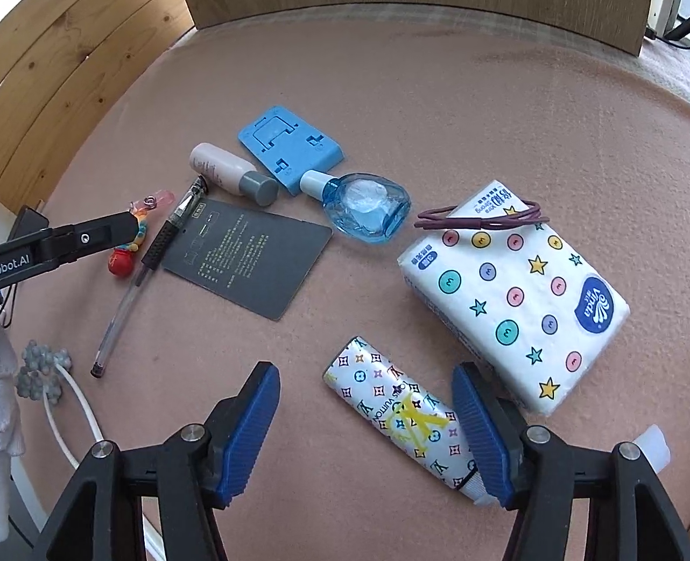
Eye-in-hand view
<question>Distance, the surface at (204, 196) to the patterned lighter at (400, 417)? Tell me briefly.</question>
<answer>Best guess: 0.170 metres.</answer>
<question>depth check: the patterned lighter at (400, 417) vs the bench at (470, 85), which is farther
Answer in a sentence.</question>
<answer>The more distant is the bench.</answer>
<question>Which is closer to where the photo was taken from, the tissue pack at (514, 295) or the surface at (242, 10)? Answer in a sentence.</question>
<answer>That would be the tissue pack at (514, 295).</answer>
